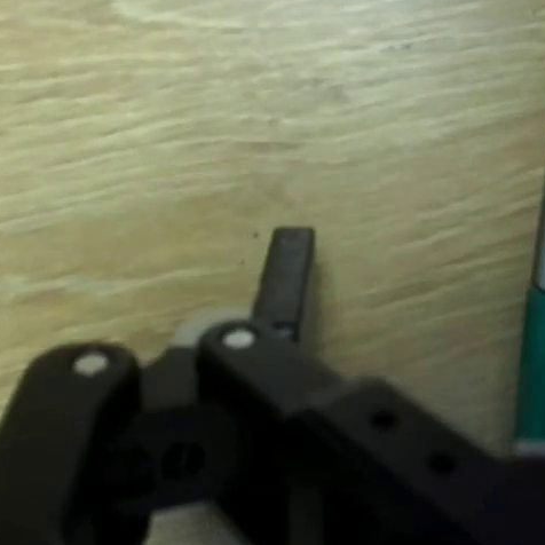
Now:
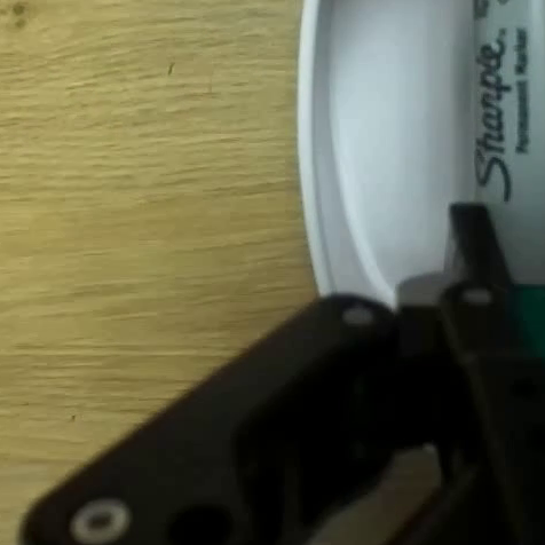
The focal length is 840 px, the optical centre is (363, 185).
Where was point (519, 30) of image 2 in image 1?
moved
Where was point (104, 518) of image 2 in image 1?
on the gripper
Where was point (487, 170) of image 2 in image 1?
moved
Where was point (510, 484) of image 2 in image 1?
on the gripper
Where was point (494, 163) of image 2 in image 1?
moved
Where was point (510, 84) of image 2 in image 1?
moved
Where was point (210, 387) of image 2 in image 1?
on the gripper
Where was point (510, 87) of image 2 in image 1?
moved
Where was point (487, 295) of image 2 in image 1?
on the gripper
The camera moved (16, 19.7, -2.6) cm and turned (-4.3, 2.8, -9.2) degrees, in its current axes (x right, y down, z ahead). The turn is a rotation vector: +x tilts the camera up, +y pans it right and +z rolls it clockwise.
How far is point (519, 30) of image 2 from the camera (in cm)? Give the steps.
In image 1: it moved, so can't triangulate
Depth ≈ 16.4 cm
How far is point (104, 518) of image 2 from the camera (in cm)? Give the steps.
In image 1: it moves with the camera, so can't triangulate
Depth ≈ 8.7 cm
